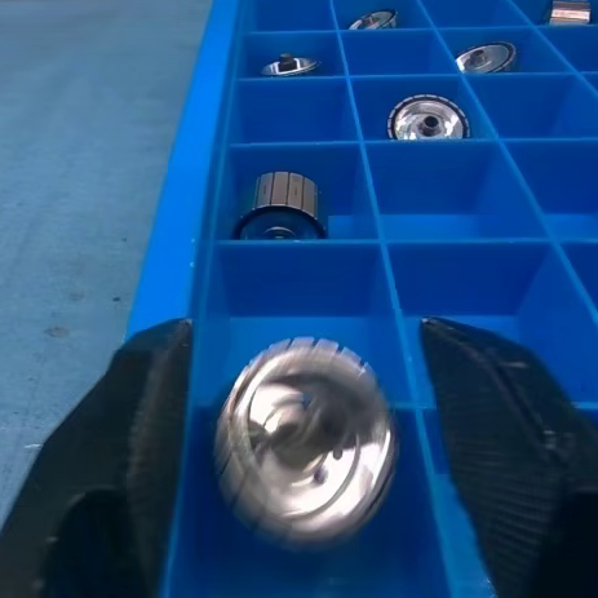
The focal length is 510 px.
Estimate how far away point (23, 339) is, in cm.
18.8
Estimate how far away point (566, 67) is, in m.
0.233
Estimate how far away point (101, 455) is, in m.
0.064
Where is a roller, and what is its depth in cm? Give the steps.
Position in the image: (306, 441)
Edge pixels: (264, 530), (353, 352)
Size in pixels = sqrt((353 - 264)^2 + (530 - 352)^2) = 199 px
Real size ≈ 4.3 cm
Depth = focal length * real size / size in pixels = 510 * 4.3 / 199 = 11.0 cm
